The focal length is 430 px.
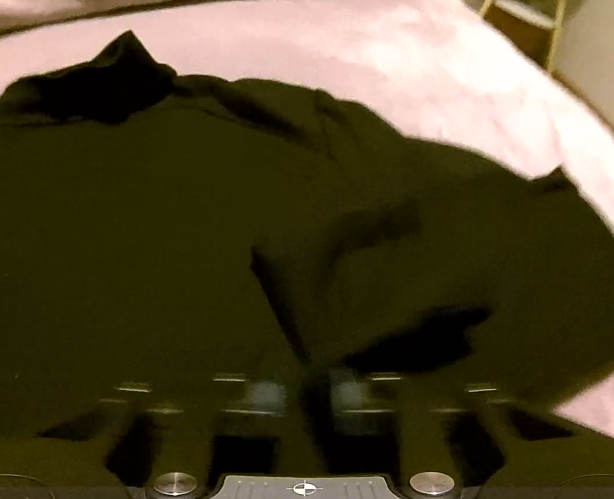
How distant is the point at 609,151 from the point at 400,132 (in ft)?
0.844

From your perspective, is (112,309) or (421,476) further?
(112,309)

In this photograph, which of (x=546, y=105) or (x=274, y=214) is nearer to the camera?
(x=274, y=214)

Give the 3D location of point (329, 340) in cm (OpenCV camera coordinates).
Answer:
(0.8, 3.4, 15.9)

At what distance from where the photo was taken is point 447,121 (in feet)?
1.014

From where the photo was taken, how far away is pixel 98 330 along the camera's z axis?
155 mm

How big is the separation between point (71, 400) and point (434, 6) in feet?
1.940

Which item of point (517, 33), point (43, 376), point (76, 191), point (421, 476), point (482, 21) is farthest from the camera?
point (517, 33)

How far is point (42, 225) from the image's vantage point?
0.181 metres

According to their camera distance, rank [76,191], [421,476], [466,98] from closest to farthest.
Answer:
[421,476] < [76,191] < [466,98]

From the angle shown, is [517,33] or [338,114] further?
[517,33]

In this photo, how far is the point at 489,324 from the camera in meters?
0.163

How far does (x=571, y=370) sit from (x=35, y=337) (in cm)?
21.8

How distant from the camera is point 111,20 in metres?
0.357

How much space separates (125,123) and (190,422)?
0.216 meters

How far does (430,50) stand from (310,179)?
0.260 meters

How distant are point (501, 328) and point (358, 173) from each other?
116 millimetres

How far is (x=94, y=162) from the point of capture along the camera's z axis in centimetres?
21.5

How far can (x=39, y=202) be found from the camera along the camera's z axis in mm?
189

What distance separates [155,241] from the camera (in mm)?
188

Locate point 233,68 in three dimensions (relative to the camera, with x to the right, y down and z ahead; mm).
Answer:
(-56, -138, 310)

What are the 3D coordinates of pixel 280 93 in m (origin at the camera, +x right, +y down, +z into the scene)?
(-0.017, -0.099, 0.264)

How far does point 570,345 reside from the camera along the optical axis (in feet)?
0.514
